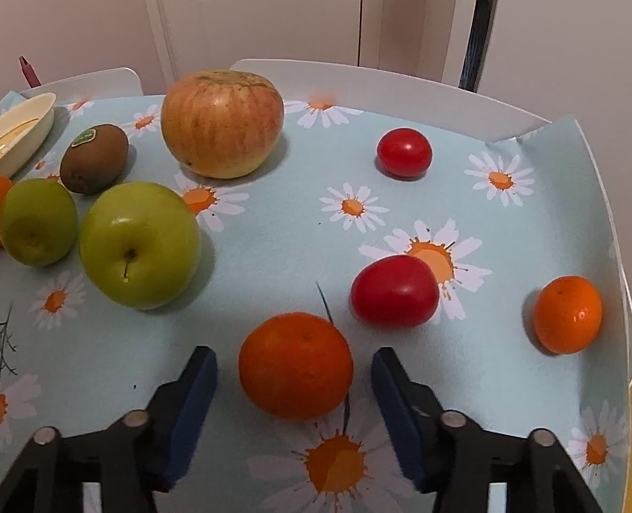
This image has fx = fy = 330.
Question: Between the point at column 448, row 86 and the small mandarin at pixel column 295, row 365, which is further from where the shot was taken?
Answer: The point at column 448, row 86

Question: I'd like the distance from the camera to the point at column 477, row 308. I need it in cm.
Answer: About 13.9 centimetres

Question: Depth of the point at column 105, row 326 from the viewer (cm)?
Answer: About 12.9 centimetres

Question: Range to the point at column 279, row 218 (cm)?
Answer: About 17.1 centimetres

